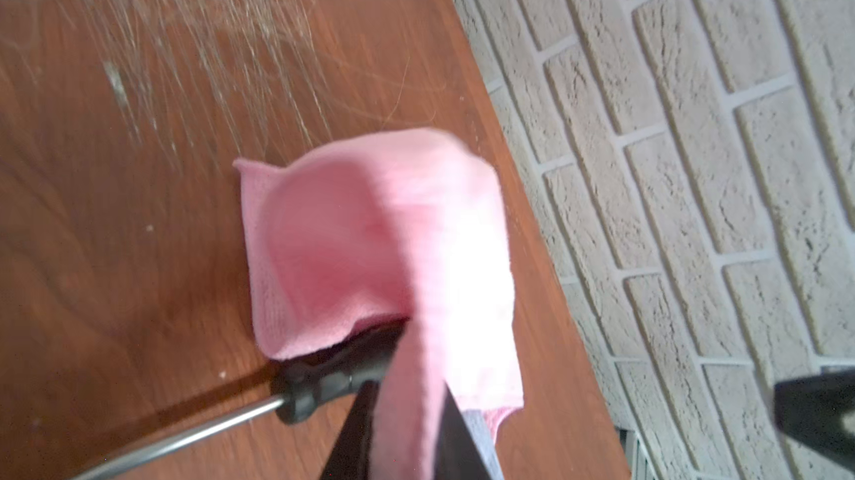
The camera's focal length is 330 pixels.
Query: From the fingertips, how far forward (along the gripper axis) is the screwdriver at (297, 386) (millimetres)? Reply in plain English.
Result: Looking down the gripper's axis, the fingertips are behind the screwdriver at (297, 386) by 24 mm.
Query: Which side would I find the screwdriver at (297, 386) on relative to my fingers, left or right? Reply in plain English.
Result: To line up with the screwdriver at (297, 386), the gripper must shift left.
